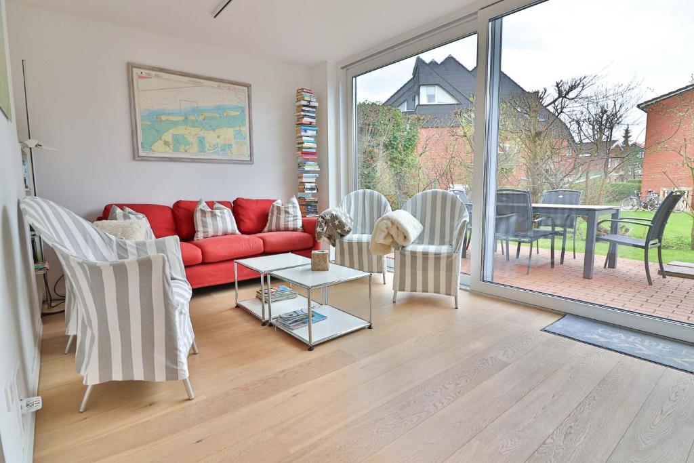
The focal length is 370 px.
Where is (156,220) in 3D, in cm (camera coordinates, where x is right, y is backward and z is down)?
(-184, -357, -10)

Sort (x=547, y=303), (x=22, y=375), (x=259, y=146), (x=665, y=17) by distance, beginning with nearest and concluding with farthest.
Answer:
1. (x=22, y=375)
2. (x=665, y=17)
3. (x=547, y=303)
4. (x=259, y=146)

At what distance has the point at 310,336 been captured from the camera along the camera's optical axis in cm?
231

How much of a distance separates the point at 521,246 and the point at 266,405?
255 cm

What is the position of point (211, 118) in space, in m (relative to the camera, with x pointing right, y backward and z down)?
(-1.53, -4.16, -1.27)

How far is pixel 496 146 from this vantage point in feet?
10.8

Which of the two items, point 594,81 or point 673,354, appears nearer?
point 673,354

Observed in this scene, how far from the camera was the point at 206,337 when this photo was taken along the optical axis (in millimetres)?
2500

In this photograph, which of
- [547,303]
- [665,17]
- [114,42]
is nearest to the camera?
[665,17]

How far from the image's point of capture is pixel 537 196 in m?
3.11

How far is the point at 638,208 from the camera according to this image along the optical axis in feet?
8.49

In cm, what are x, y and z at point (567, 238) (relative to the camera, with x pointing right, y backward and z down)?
(178, -299, 6)

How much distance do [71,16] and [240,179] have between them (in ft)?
6.95

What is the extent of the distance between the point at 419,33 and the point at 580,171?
2.07m

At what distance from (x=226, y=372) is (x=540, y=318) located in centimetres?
229

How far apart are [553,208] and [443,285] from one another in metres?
1.09

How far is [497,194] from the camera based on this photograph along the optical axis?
335 centimetres

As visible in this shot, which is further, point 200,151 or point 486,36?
point 200,151

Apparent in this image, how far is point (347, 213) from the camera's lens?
158 inches

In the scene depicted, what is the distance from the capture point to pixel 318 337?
2402mm

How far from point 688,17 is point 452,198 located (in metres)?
1.89

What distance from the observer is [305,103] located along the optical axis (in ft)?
15.4

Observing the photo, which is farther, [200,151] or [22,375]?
[200,151]
